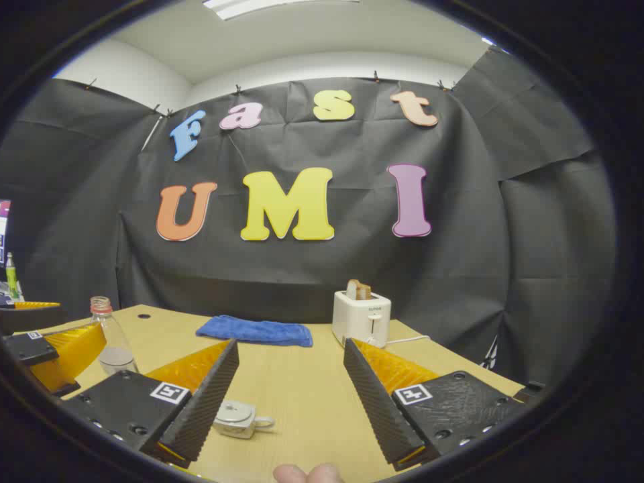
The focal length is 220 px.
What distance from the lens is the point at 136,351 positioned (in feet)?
1.026

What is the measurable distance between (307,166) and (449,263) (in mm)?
695

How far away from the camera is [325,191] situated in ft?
2.561

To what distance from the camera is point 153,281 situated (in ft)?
2.433

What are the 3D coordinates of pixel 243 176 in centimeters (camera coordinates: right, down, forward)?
(-32.5, -31.4, 81.9)

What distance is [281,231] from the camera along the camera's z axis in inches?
30.66

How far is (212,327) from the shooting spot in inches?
22.37

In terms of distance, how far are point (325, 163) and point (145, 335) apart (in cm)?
95.0

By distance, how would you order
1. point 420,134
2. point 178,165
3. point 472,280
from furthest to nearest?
point 178,165 > point 420,134 > point 472,280

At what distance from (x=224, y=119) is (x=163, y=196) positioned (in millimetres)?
565

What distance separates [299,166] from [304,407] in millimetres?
867

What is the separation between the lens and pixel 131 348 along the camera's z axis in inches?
12.54

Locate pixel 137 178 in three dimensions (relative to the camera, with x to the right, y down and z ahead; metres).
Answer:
(-1.026, -0.424, 0.817)

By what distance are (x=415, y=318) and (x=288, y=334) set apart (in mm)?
489

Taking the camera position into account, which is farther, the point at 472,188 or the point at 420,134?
the point at 420,134

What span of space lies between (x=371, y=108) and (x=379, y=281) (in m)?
0.889

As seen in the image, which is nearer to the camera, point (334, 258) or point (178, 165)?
point (334, 258)

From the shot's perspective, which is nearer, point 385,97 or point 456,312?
point 456,312

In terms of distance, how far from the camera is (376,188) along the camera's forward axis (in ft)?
2.475

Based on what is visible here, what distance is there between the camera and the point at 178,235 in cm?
77.7

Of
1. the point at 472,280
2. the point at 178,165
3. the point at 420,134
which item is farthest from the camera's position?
the point at 178,165

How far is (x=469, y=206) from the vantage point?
0.694 metres

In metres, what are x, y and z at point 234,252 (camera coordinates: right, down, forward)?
(-0.334, 0.047, 0.767)
